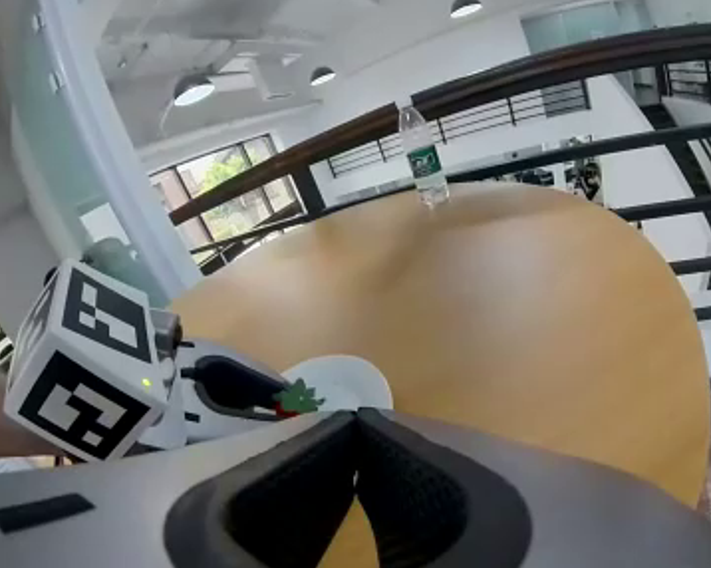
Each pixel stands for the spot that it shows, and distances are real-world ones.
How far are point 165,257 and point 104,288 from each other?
1.302 metres

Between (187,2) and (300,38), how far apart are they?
265.2 centimetres

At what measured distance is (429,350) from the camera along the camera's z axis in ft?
0.897

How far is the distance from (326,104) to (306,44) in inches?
59.57

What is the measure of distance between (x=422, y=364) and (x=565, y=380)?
11.9 centimetres

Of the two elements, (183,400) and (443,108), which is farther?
(443,108)

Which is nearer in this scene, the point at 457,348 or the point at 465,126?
the point at 457,348

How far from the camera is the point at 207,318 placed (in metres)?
0.574

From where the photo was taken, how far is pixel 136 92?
3.251 metres

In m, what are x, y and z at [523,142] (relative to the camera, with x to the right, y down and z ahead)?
(3.243, -2.700, 4.918)

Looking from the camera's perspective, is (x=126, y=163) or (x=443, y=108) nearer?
(x=443, y=108)

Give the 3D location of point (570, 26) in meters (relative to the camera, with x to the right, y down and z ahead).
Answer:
(4.054, -4.746, 3.669)

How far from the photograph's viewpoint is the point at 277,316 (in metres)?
0.461

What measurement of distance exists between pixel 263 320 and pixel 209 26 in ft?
16.534

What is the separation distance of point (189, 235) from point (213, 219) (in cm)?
53.2

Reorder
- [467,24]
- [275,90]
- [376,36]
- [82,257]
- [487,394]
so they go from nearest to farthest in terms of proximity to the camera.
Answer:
1. [487,394]
2. [82,257]
3. [275,90]
4. [467,24]
5. [376,36]

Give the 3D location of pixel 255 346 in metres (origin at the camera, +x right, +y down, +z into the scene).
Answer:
(-0.140, 0.088, 0.406)

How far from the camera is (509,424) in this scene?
182 mm

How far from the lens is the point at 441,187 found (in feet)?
1.973

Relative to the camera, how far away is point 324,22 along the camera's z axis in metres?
4.538

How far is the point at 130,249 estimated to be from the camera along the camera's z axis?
46.65 inches

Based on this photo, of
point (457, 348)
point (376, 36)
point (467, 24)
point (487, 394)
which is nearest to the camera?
point (487, 394)

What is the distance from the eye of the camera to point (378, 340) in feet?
1.039
